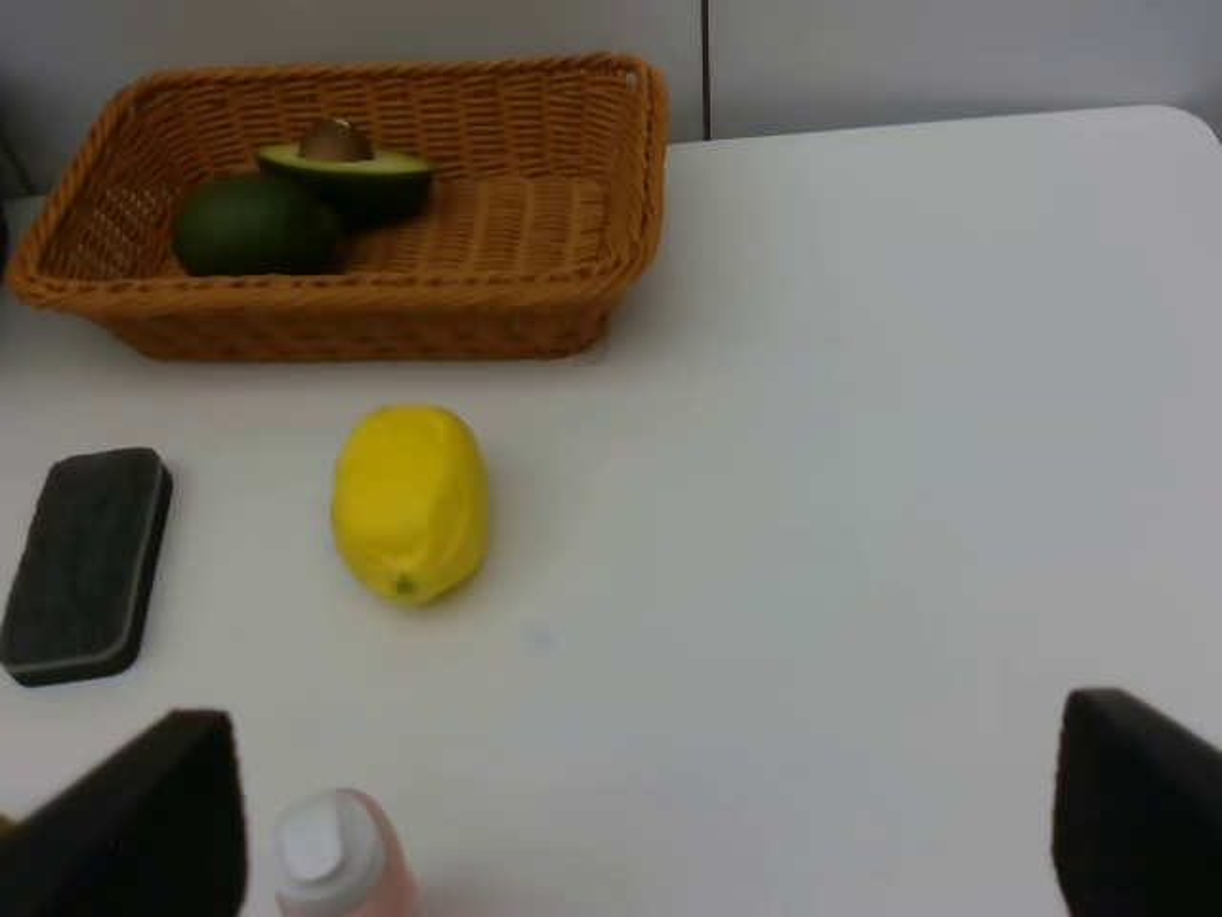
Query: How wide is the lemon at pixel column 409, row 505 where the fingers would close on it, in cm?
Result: Somewhere near 5.8 cm.
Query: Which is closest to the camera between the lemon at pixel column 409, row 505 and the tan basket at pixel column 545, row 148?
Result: The lemon is closer.
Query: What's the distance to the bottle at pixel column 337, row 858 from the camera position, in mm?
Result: Depth: 274 mm.
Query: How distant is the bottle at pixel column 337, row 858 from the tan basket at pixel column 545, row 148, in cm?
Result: They're about 43.9 cm apart.
